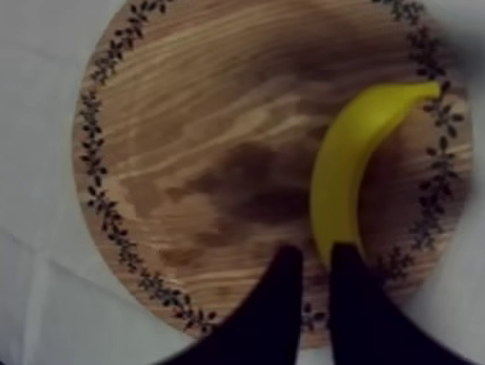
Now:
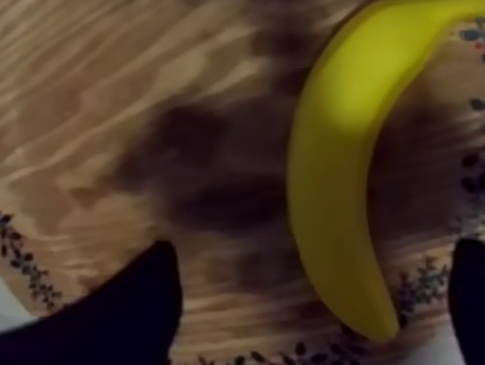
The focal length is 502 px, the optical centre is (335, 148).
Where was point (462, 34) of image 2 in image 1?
[423, 107]
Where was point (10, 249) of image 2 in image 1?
[110, 226]
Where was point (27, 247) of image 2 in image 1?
[124, 225]
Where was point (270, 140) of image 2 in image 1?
[302, 166]
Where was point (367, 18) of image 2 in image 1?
[364, 94]
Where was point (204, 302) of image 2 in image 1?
[248, 272]
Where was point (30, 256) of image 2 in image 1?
[125, 232]
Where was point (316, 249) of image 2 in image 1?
[323, 227]
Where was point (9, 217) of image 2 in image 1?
[114, 203]
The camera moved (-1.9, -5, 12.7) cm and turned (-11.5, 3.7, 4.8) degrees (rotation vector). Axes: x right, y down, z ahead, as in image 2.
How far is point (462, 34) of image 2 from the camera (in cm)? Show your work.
Match in image 1: (423, 107)
Lens distortion: too large to triangulate
Depth by eye ≈ 19.4 cm
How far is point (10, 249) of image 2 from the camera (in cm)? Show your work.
Match in image 1: (110, 226)
Lens distortion: too large to triangulate
Depth by eye ≈ 22.8 cm
